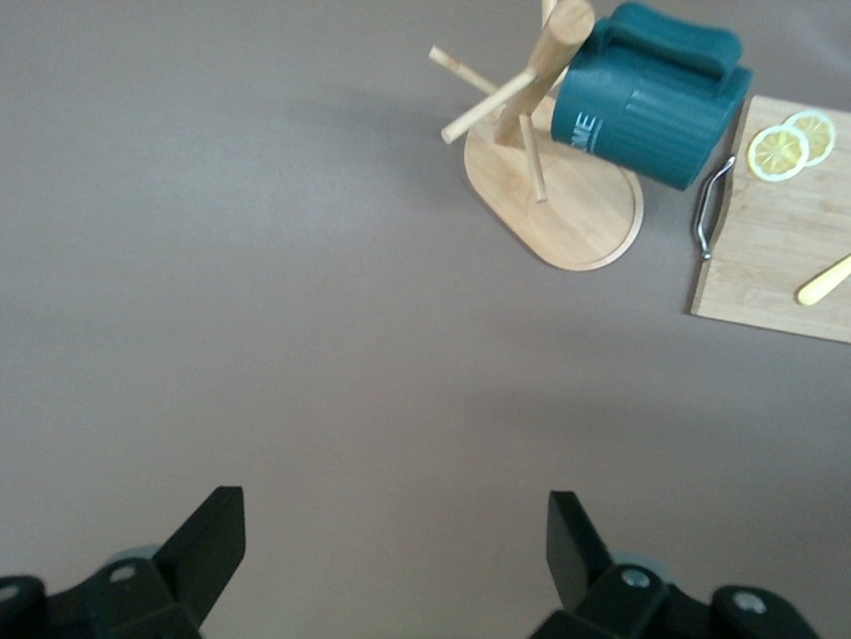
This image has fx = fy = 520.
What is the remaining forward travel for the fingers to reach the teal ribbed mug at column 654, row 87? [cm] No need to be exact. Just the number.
15
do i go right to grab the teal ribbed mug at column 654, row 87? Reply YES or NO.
YES
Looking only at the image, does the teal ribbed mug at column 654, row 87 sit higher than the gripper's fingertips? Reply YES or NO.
YES
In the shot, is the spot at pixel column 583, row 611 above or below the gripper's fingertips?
below
